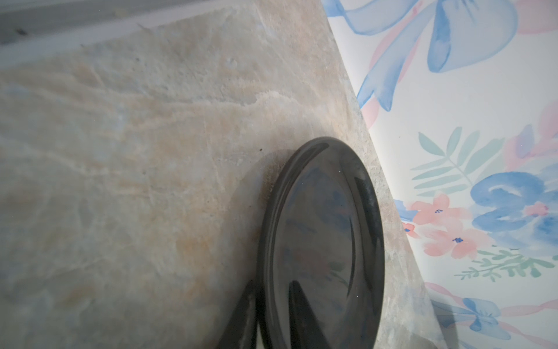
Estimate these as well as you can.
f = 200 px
### Please tell me the depth of point (81, 17) as seen from the camera. Measure in meters.
Roughly 0.068 meters from the viewpoint.

### Please tell me the depth of point (286, 226) as seen from the camera. Measure in meters.
Roughly 0.105 meters from the viewpoint.

### Please tell me the depth of point (332, 232) as seen from the camera. Measure in meters.
Roughly 0.136 meters from the viewpoint.

### Please tell me the depth of point (86, 163) as seen from the camera. Measure in meters.
Roughly 0.063 meters from the viewpoint.

